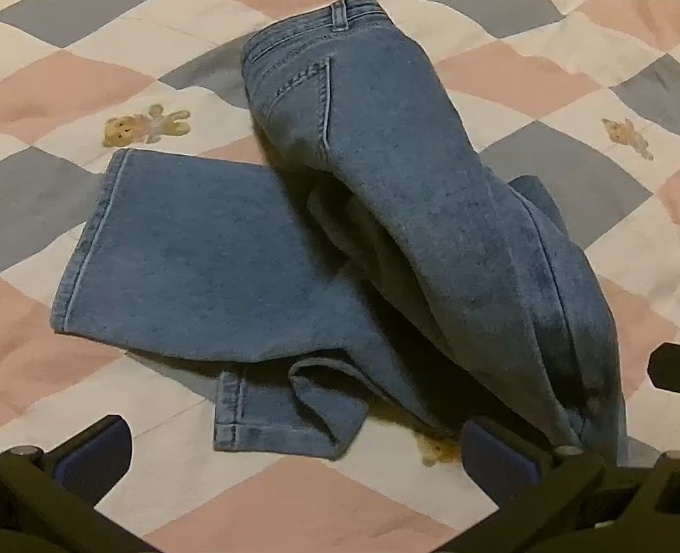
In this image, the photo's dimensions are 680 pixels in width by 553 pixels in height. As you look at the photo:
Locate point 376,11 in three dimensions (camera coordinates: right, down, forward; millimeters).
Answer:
(34, -223, 393)

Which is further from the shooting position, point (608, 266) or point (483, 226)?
point (608, 266)

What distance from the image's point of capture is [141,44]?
0.471 meters

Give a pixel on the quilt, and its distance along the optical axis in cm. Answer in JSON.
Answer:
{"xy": [33, 87], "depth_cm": 44.3}

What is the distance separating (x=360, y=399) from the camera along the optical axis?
0.352 m

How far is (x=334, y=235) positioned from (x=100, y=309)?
185 mm

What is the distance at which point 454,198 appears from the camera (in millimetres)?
283

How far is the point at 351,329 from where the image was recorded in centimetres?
34.0

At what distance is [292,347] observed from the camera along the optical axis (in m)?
0.334

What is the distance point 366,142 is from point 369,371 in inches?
5.70

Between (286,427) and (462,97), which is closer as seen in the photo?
(286,427)

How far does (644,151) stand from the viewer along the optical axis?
491 mm

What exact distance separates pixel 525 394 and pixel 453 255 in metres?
0.095

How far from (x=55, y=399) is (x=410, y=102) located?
0.327 m

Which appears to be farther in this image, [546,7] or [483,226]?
[546,7]

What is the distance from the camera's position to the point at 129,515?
31.1cm

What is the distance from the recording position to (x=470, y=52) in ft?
1.658

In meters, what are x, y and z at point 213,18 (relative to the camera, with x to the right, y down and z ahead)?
(-0.131, -0.279, 0.490)
